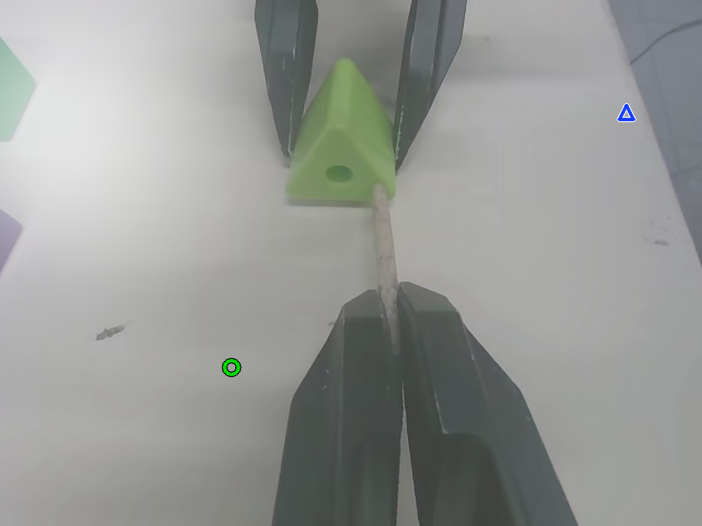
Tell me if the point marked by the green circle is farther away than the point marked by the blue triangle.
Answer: No
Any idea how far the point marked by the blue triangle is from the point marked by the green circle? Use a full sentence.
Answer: The distance from the point marked by the blue triangle to the point marked by the green circle is 15.5 centimetres.
